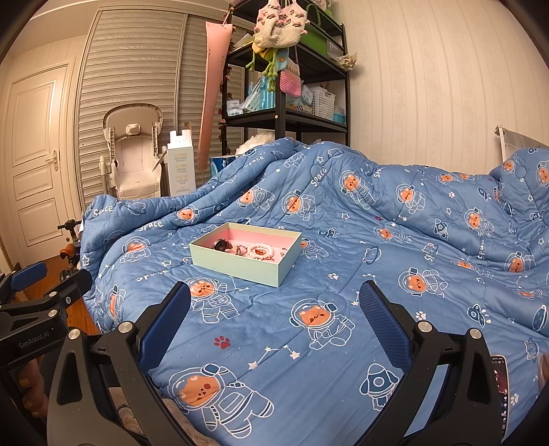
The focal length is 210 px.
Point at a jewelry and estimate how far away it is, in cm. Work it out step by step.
Location: (260, 251)
Endpoints: (248, 251), (273, 251)
Apparent size = 273 - 248 = 25 px
Real size ≈ 5.7 cm
Depth = focal length · real size / apparent size = 210 · 5.7 / 25 = 47.9 cm
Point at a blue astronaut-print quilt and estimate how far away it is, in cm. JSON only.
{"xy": [260, 364], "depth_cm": 20.4}
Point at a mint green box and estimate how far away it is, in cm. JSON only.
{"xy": [260, 271], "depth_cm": 35.7}
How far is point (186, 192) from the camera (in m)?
0.838
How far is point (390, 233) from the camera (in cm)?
55.1
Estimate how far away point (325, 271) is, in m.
0.403
